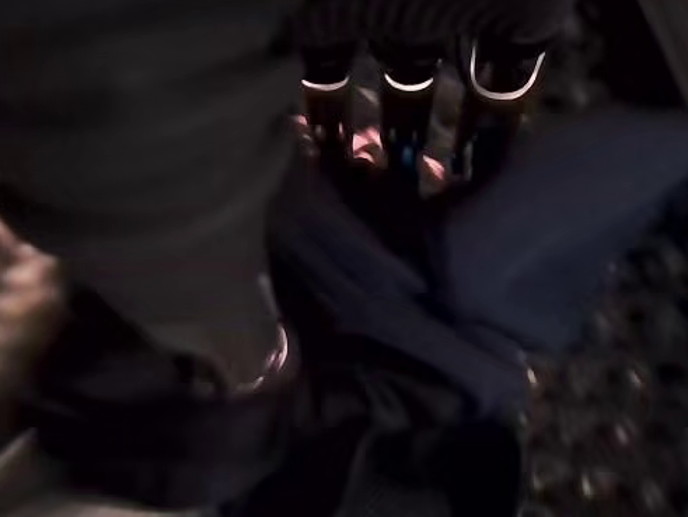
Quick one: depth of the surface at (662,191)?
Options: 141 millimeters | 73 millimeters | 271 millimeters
141 millimeters
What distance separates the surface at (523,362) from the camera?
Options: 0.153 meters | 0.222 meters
0.153 meters
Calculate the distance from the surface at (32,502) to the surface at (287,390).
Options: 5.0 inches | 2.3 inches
5.0 inches
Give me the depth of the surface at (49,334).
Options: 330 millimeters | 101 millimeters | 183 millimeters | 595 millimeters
183 millimeters
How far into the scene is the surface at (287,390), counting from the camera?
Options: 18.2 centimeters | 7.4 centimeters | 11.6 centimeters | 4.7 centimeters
11.6 centimeters
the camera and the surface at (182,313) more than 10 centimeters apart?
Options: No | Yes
No
